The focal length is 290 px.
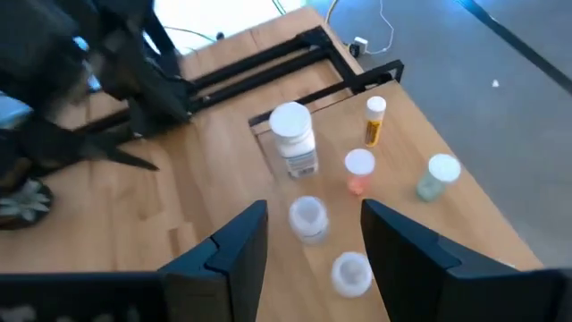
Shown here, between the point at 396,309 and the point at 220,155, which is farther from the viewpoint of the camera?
the point at 220,155

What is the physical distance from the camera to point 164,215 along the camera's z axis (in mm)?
493

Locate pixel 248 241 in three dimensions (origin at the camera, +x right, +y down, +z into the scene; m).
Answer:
(-0.011, 0.020, 0.073)

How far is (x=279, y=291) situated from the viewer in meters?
0.415

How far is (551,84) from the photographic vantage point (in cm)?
143.5

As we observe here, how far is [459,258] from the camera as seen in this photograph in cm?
6.3

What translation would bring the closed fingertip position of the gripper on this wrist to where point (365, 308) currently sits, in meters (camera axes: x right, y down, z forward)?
(0.057, 0.116, 0.154)

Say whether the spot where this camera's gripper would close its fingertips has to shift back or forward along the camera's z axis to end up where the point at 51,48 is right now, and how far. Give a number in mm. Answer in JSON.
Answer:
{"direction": "forward", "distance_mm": 81}

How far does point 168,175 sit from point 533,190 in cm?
144.2

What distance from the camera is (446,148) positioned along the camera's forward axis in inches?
12.63

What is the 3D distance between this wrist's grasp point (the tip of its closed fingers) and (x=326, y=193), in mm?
210

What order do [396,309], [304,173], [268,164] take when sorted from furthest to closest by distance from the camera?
[268,164] > [304,173] > [396,309]

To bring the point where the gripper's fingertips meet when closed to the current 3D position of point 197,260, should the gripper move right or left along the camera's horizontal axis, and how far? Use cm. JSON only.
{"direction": "left", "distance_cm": 3.1}

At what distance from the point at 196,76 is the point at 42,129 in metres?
0.458

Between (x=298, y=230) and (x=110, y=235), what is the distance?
39.6cm

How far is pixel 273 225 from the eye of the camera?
459mm

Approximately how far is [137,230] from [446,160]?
1.563 feet

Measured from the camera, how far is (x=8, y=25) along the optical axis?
6.98 inches

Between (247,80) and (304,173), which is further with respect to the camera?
(247,80)

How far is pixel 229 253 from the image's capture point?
0.065 m

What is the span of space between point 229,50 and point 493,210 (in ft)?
1.911

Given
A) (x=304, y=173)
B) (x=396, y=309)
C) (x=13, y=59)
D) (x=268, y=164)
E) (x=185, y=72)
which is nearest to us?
(x=396, y=309)

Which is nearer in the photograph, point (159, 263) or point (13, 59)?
point (13, 59)

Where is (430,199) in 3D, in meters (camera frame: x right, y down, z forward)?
(0.141, 0.038, 0.294)

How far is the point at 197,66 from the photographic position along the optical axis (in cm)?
63.9

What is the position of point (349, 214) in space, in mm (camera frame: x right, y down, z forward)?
(60, 55, 304)

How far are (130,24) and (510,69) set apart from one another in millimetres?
1842
